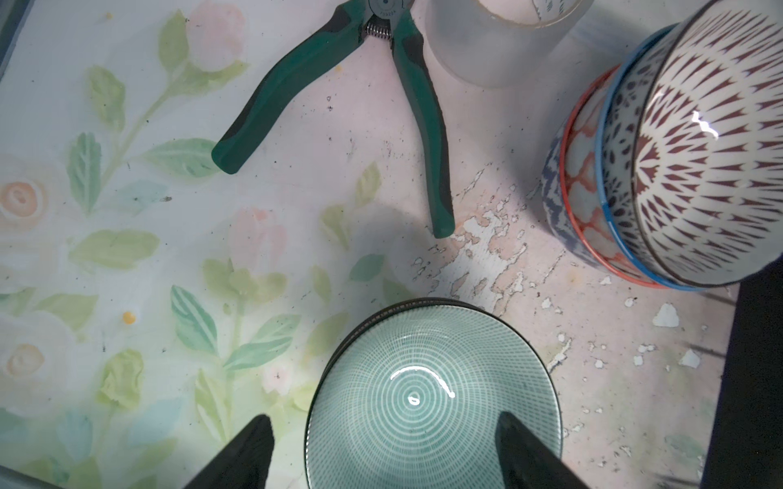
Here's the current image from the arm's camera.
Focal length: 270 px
A hand reaching in from which edge of the photo is less likely to knock the patterned bowl at (x=708, y=164), left or right?
a: right b: left
b
The patterned bowl at (x=708, y=164) would fall on which page of a book spread, right or left, if the image is printed mirrored?
a: right b: left
b
